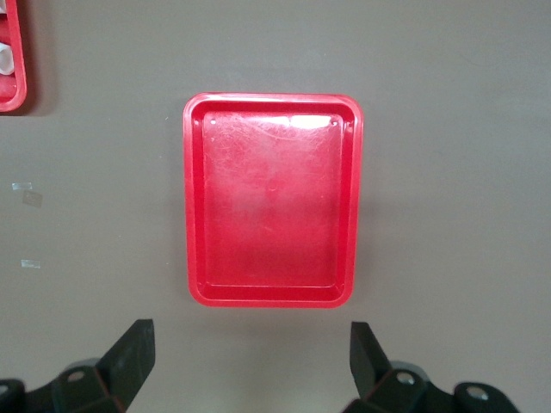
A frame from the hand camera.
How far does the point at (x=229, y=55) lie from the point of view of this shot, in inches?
19.5 in
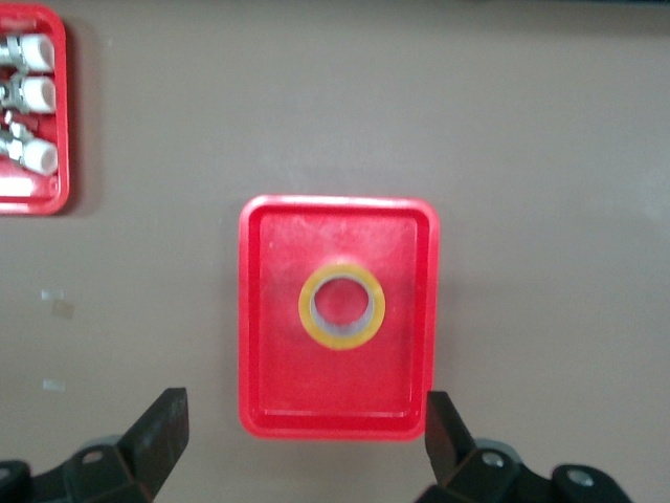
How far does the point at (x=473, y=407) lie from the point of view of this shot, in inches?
22.9 in
